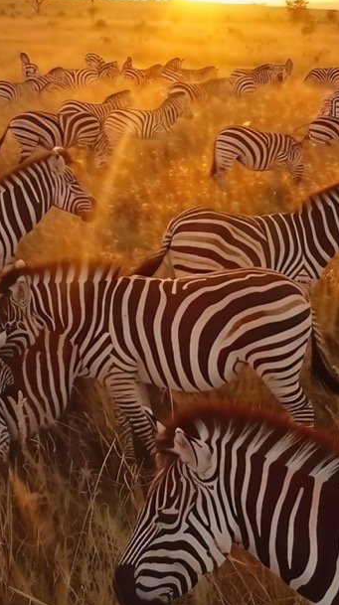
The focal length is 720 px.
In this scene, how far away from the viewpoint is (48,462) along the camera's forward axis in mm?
5282

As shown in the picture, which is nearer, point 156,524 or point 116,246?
point 156,524

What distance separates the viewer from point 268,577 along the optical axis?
158 inches

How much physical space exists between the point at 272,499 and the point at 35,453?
278 cm

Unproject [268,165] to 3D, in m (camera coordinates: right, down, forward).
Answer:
(1.73, -2.39, 12.30)

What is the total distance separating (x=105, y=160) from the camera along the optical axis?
46.3 feet

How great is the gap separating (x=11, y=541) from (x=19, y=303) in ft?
6.64

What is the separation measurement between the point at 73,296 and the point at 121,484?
4.81ft

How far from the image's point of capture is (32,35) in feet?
129

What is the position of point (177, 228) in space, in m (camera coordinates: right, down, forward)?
(0.08, -0.70, 6.75)

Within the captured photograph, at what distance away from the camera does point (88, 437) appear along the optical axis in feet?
18.4

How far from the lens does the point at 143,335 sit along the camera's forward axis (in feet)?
17.2

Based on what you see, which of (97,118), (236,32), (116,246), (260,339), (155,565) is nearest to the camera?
(155,565)

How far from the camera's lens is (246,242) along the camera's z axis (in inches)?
254

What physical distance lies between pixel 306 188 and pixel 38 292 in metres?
7.56

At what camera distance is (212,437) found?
3144 mm

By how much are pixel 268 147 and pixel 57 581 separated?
370 inches

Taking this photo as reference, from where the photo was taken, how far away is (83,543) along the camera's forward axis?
4.39m

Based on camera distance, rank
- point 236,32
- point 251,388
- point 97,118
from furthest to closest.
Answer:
point 236,32, point 97,118, point 251,388

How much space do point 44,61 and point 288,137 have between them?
19320 mm

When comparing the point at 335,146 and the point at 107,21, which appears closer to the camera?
the point at 335,146

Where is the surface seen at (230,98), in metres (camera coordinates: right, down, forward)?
(1.81, -6.07, 21.00)

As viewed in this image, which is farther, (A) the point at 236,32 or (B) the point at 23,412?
(A) the point at 236,32
